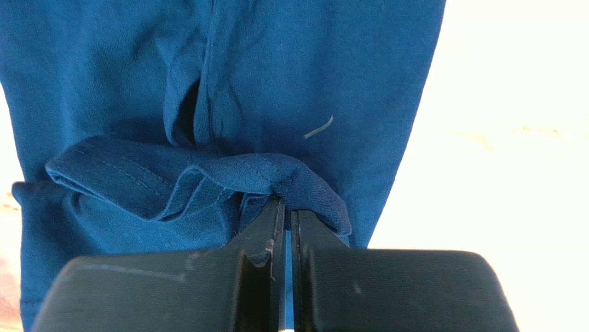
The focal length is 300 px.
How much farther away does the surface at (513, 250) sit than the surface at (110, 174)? 49mm.
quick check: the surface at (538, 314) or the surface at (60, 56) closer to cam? The surface at (60, 56).
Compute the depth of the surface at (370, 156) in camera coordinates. 156mm.
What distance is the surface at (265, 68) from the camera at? 145mm.
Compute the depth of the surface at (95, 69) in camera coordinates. 144mm.
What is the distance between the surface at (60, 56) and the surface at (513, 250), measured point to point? 291mm.
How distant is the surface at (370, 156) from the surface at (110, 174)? 132mm.
